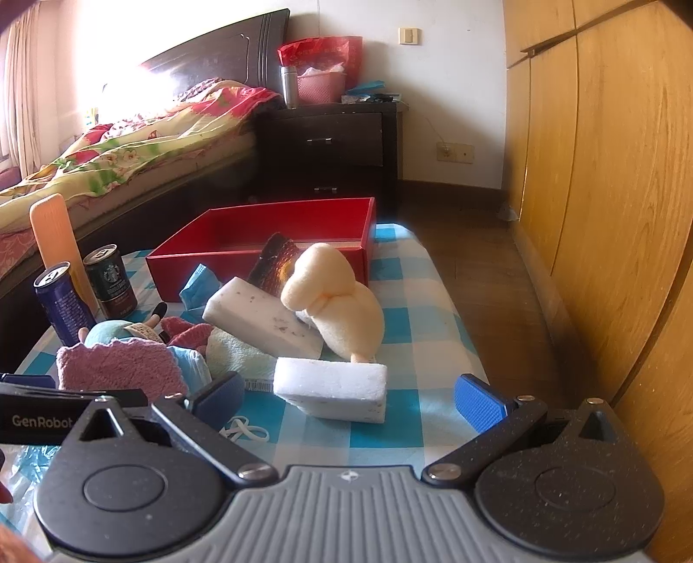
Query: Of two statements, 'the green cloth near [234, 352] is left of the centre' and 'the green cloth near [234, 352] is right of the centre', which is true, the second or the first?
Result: the first
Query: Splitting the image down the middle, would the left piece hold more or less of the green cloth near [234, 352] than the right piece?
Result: more
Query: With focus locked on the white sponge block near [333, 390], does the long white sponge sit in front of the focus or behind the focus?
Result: behind the focus
